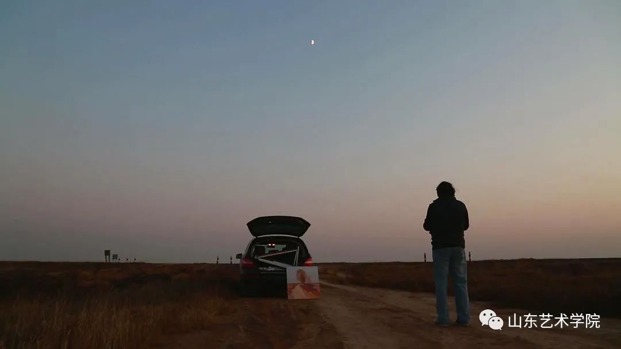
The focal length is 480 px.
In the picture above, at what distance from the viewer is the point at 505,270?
3450cm

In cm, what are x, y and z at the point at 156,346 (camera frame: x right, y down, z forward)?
(-202, 225, 625)

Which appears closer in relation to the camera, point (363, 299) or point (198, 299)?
point (198, 299)

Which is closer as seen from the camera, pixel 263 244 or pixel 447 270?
pixel 447 270

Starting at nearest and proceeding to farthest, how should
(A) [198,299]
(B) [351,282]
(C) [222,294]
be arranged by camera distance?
(A) [198,299]
(C) [222,294]
(B) [351,282]

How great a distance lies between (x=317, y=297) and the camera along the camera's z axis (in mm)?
13703

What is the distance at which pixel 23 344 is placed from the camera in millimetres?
4848

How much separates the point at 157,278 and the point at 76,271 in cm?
1816

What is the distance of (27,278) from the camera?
22625mm

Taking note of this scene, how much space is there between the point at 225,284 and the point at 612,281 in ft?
45.5

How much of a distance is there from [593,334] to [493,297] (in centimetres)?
680

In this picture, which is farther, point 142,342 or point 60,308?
point 60,308

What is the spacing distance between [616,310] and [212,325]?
309 inches

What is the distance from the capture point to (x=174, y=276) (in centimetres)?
3092

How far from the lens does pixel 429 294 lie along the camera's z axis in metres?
16.3

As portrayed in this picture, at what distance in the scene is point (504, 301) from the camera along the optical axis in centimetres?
1216

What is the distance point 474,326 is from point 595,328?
192 cm

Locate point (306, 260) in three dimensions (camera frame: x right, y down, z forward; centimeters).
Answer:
(-11, 259, 1431)

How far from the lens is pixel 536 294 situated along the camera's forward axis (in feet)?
40.7

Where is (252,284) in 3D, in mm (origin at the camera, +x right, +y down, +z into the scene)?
(-1687, 3214, 13969)

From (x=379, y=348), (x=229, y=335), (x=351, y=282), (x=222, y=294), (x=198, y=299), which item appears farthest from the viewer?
(x=351, y=282)

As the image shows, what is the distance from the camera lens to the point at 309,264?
14.3m

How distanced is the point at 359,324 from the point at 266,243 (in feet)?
21.8
